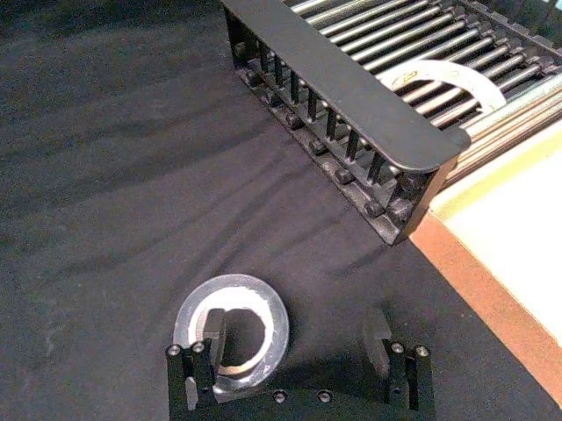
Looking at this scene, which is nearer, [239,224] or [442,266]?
[442,266]

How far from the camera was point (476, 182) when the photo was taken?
197mm

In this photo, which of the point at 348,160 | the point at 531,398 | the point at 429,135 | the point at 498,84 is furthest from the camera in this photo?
the point at 498,84

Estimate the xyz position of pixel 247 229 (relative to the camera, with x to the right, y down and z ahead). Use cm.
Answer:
(-2.4, 0.9, 23.3)

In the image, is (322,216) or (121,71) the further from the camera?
(121,71)

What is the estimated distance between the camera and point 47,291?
21.8 centimetres

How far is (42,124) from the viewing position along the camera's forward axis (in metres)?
0.300

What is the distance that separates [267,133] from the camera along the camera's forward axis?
27.8cm

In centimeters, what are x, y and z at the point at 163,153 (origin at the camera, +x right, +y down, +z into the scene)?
(-9.5, -5.0, 27.4)

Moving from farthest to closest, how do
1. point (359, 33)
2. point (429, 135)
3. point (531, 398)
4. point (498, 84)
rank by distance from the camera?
point (359, 33)
point (498, 84)
point (531, 398)
point (429, 135)

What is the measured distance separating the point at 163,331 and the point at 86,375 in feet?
0.152

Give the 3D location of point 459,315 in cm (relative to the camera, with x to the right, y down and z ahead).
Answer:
(10.1, 5.7, 19.6)

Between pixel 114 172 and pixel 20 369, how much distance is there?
142 mm

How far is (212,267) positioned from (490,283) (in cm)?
15.7

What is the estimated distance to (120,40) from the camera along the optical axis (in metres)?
0.361

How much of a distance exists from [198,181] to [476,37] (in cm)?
28.7

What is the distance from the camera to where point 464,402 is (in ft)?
0.568

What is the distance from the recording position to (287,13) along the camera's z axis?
0.690ft

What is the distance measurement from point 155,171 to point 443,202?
20.2cm

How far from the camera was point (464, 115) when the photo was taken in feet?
0.872

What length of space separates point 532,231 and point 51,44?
1.557 feet

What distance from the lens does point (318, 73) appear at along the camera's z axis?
17.9cm
